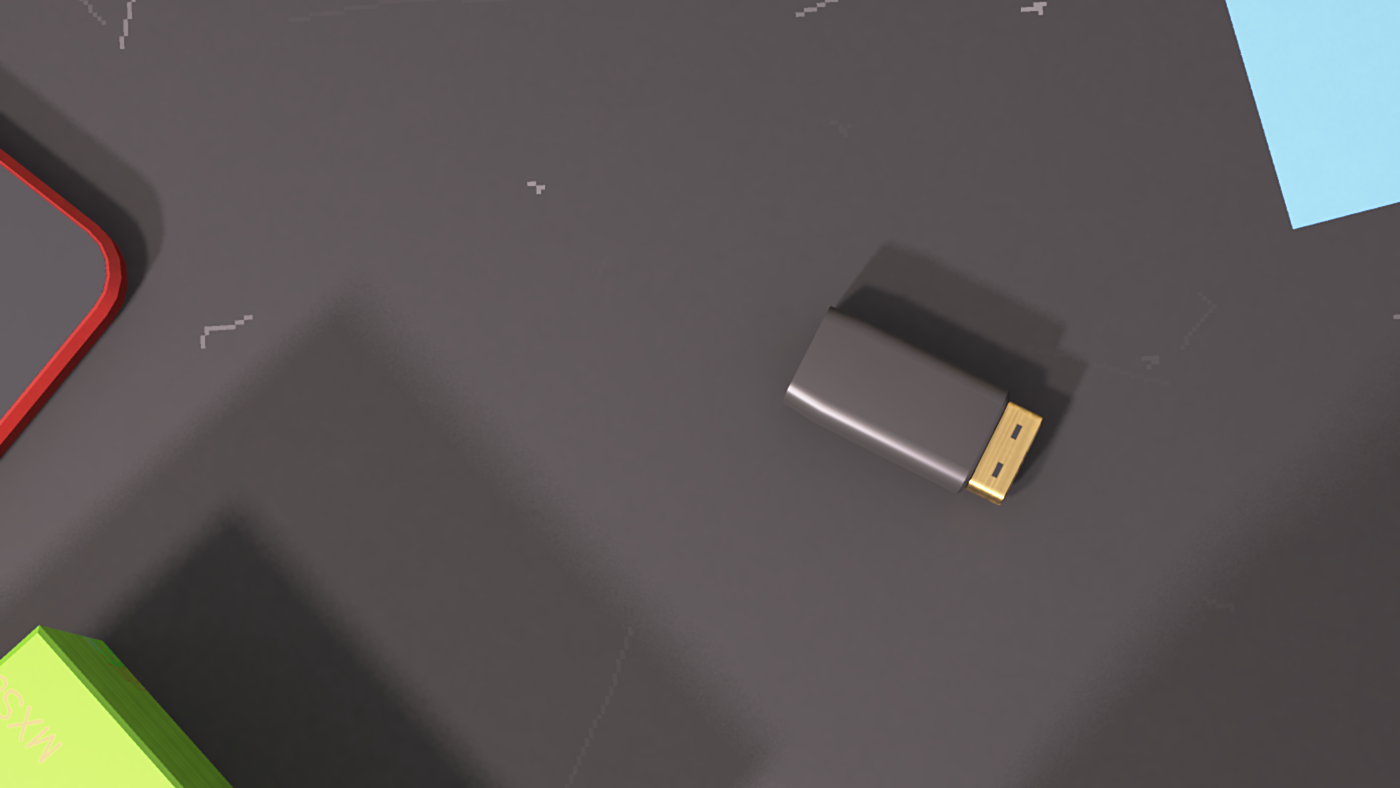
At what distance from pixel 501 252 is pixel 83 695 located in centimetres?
9.9

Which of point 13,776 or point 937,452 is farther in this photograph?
point 937,452

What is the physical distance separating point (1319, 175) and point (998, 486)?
73 millimetres

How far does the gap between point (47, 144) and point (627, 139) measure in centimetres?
9.2

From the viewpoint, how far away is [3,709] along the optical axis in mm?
390

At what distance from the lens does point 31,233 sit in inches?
17.13

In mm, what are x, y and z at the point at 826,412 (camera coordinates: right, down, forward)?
(19, 3, 430)

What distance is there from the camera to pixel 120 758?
38.9 cm

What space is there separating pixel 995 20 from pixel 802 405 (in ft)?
0.233

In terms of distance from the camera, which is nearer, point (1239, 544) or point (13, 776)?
point (13, 776)

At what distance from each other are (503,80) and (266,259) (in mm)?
47

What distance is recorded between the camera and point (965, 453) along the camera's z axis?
428mm

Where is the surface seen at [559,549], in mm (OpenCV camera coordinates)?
(-22, 24, 437)

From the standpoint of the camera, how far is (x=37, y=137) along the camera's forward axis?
17.55 inches

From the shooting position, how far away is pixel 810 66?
1.468 feet

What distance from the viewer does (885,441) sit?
1.407ft

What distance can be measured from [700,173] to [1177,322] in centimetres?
7.9

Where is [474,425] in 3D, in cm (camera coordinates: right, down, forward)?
(-3.5, 0.5, 43.9)

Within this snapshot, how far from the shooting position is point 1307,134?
17.55 inches

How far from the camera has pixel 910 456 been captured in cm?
42.9
